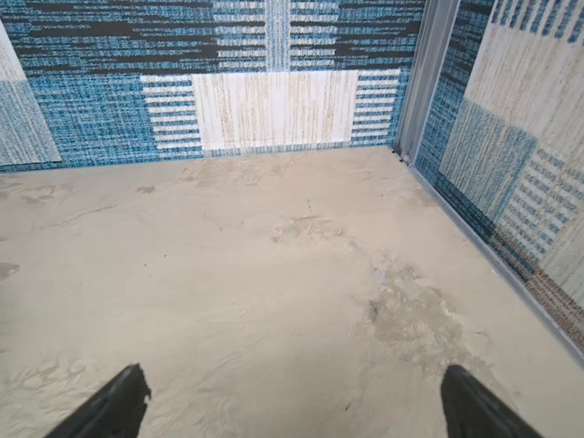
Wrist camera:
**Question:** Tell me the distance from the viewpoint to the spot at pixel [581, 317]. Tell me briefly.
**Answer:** The depth is 29.5 centimeters.

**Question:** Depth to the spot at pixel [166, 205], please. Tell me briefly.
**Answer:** I'd estimate 38.2 centimeters.

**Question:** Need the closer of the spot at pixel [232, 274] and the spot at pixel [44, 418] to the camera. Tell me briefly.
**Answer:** The spot at pixel [44, 418] is nearer the lens.

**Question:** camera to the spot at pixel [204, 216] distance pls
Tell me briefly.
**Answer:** I'd say 36.7 centimeters.

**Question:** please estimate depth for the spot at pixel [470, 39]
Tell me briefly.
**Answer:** Estimated at 39.7 centimeters.

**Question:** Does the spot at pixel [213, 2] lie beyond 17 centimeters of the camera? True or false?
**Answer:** True

